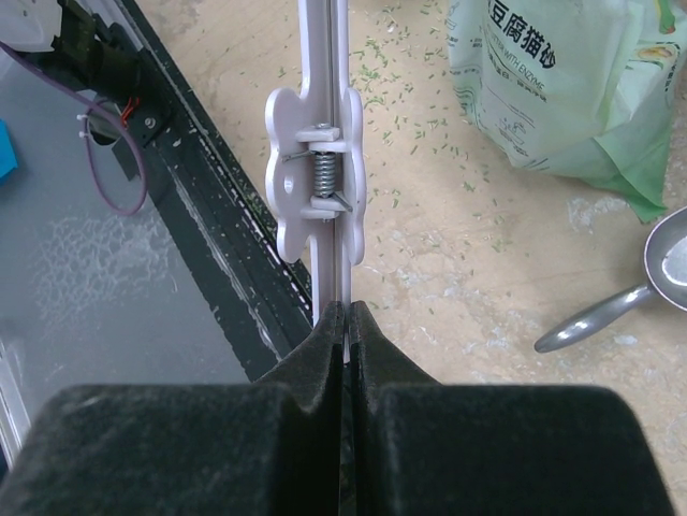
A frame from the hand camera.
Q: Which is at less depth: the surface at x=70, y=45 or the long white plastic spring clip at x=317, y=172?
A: the long white plastic spring clip at x=317, y=172
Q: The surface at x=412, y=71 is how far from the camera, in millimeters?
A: 434 millimeters
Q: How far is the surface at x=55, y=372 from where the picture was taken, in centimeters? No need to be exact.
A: 64 centimeters
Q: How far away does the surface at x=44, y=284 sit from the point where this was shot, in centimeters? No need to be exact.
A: 65 centimeters
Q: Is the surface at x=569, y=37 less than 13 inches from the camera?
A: yep
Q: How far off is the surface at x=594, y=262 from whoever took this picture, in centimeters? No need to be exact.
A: 36 centimeters
